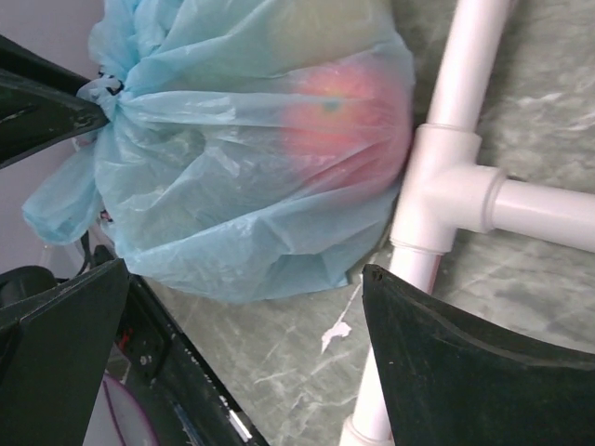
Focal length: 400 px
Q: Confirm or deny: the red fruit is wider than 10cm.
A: no
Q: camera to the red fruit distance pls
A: I'd say 20.9cm.
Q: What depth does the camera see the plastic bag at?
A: 21.9cm.
